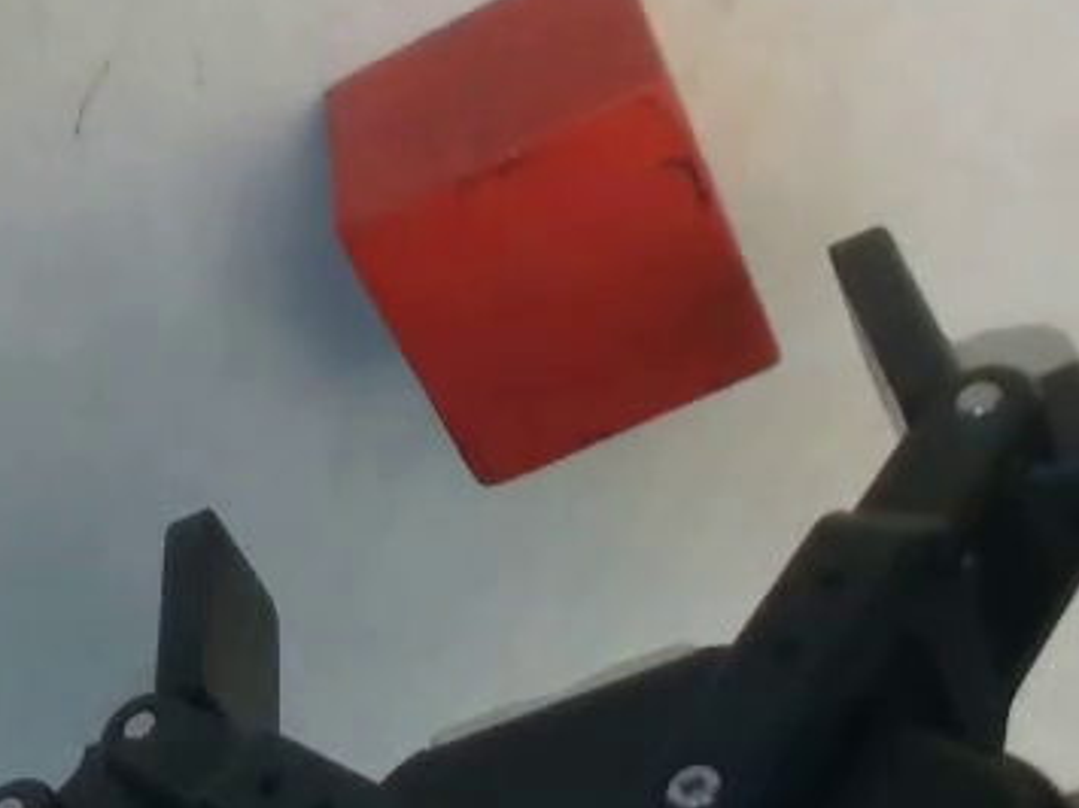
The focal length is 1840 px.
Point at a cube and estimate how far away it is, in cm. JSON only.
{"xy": [551, 208], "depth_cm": 24.9}
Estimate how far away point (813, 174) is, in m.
0.304
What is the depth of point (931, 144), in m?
0.301
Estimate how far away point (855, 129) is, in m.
0.300
